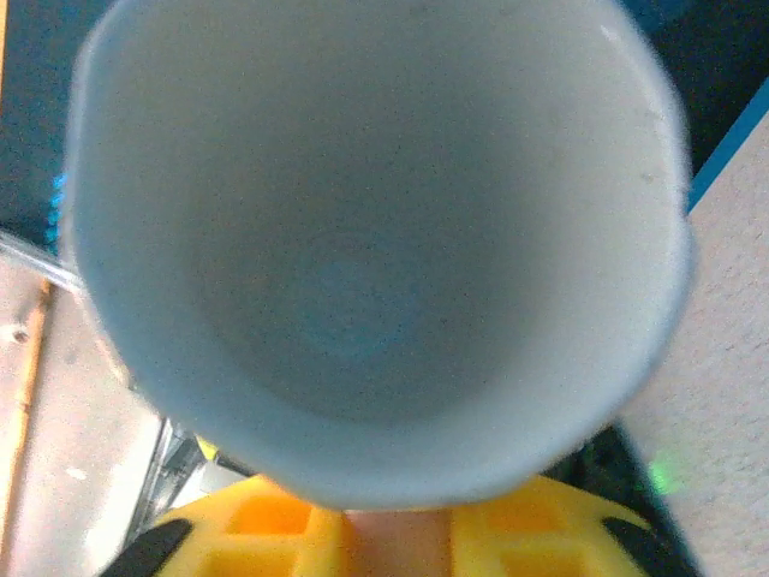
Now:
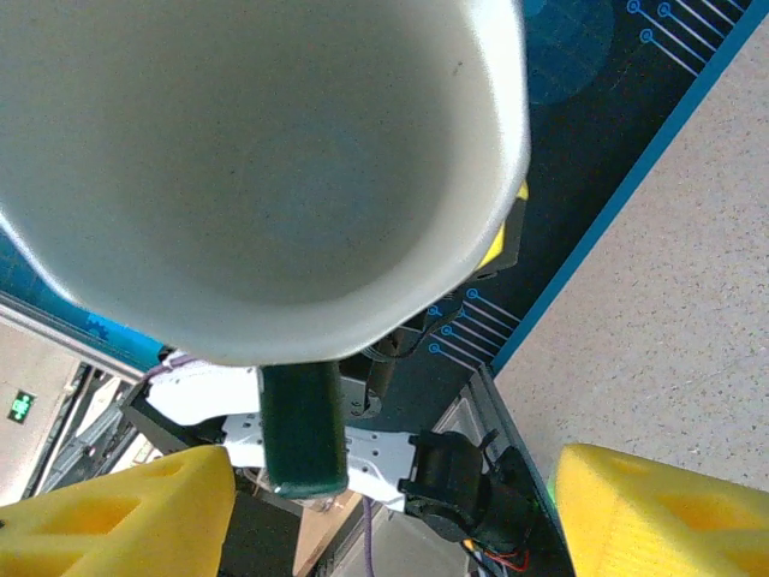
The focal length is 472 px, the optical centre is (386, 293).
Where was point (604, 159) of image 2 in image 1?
[716, 91]
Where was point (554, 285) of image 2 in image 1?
hidden
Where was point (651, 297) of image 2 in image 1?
out of view
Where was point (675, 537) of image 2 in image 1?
on the gripper
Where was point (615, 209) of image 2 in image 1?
[730, 150]
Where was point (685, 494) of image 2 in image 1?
on the gripper
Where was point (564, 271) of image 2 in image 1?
hidden
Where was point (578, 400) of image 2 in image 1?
[687, 373]
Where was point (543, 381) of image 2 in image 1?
hidden
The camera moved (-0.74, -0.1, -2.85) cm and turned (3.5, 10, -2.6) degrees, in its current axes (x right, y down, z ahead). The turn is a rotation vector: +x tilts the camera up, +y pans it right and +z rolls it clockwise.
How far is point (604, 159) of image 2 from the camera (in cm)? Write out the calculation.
In image 1: (716, 91)
Lens distortion: small
Corrected for the turn = (716, 91) rotated by (-3.5, -10, 2.6) degrees = (607, 153)
Parallax in y = 153 − 159 = -6 px, too small to triangulate
Depth by eye ≈ 68.7 cm
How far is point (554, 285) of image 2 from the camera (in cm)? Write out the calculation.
In image 1: hidden, so can't triangulate
Depth by eye ≈ 72.3 cm
